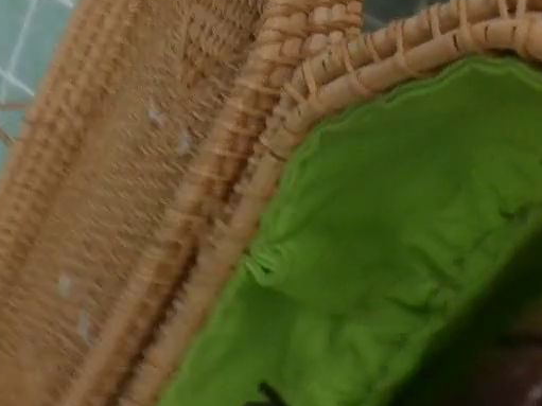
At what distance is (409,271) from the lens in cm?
20.5

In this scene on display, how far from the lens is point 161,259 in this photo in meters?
0.232

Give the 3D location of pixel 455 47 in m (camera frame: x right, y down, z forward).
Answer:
(0.031, -0.027, 0.170)

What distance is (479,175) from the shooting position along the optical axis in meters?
0.191

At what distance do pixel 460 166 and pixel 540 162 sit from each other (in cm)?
1.5

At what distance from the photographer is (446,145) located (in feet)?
0.617

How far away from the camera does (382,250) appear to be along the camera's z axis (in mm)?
204

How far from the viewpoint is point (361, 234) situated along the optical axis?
20.1cm

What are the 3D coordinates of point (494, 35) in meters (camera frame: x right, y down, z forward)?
(0.037, -0.028, 0.166)

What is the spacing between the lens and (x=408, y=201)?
0.650ft

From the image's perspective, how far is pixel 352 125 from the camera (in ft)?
0.597

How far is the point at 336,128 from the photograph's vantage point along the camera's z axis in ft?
0.599

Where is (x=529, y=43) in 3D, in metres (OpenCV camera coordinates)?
(0.042, -0.026, 0.163)
